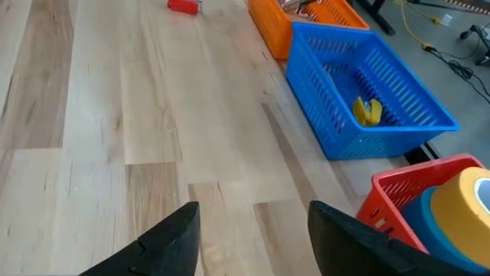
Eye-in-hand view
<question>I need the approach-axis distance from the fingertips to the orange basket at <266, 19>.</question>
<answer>30.5 cm.</answer>
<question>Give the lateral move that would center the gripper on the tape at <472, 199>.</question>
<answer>13.3 cm right.</answer>
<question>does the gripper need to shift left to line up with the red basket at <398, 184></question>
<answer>No.</answer>
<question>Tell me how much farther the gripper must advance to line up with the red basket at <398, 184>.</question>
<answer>9.6 cm.</answer>
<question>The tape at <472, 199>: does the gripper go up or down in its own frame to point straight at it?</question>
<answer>Down.</answer>
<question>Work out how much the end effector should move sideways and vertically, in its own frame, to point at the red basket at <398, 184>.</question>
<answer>11.1 cm right and 3.3 cm down.</answer>
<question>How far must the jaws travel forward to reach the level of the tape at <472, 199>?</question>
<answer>5.8 cm.</answer>
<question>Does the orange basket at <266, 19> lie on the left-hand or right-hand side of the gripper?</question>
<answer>Right.</answer>
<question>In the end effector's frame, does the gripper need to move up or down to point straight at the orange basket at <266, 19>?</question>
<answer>Up.</answer>
